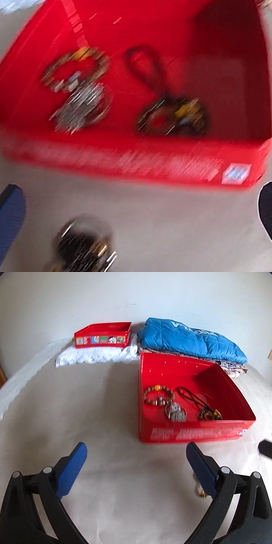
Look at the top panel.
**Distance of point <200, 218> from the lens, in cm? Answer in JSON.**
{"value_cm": 21.0}

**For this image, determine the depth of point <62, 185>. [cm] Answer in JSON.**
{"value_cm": 25.0}

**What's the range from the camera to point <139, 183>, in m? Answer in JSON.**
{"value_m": 0.237}

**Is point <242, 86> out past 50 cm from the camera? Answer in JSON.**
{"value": false}

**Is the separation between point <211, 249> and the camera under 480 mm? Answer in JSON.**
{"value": true}

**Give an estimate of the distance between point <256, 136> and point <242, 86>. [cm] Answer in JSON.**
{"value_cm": 6.4}

